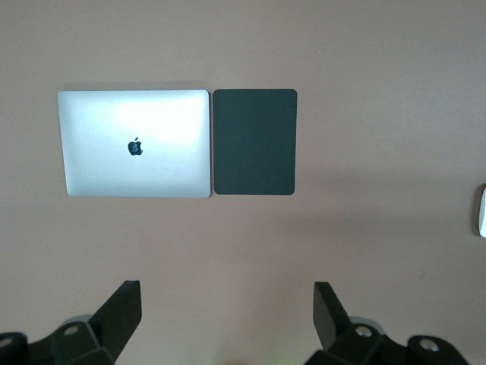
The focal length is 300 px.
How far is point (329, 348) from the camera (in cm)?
9.2
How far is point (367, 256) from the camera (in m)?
0.619
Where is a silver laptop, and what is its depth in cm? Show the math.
Position in the image: (134, 144)
Edge pixels: (62, 145), (208, 143)
Size in pixels = sqrt((208 - 62)^2 + (145 - 143)^2) = 146 px
Actual size ≈ 30.5 cm
Distance from the camera = focal length * actual size / size in pixels = 300 * 30.5 / 146 = 62.7 cm
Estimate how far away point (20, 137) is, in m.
0.604
